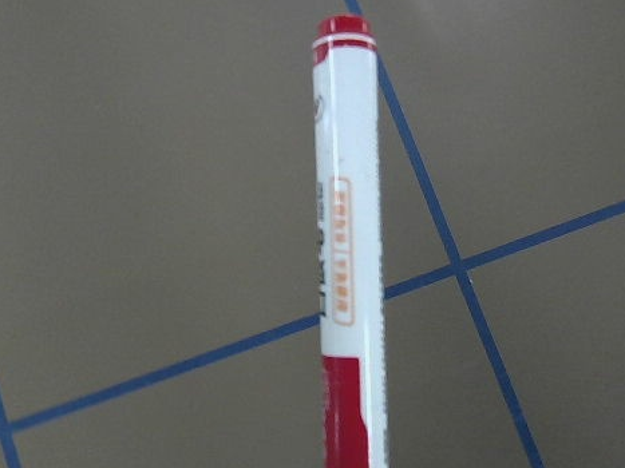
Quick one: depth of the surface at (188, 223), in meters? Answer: Roughly 0.543 m.
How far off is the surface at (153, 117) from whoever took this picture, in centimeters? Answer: The depth is 55.8 cm.
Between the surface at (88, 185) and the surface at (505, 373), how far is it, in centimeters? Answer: That's roughly 39.5 cm.
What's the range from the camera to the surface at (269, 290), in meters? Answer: Maybe 0.535 m.
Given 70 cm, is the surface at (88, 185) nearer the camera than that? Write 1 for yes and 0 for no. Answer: 1
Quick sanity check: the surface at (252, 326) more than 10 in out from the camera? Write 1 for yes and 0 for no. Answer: 1
